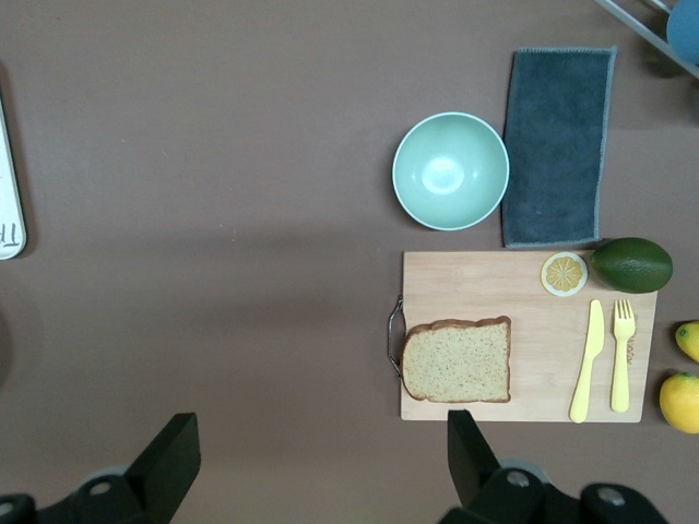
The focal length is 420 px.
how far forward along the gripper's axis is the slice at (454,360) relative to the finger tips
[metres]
0.374
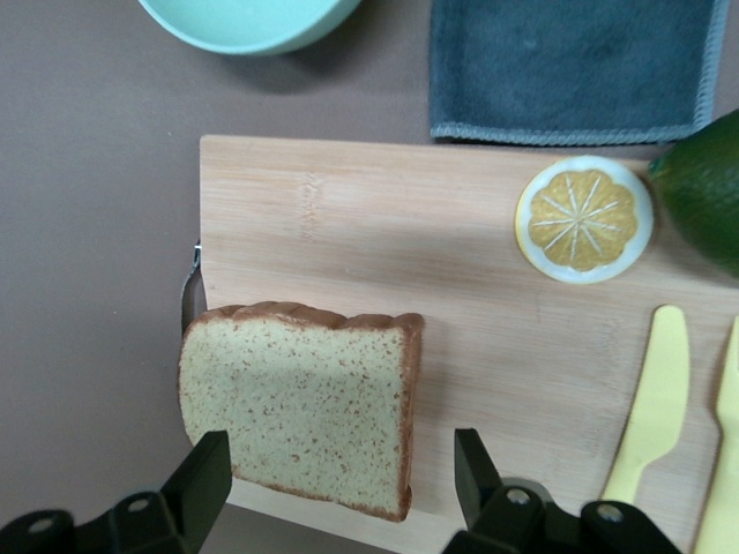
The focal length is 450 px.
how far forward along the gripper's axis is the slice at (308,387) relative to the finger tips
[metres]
0.080
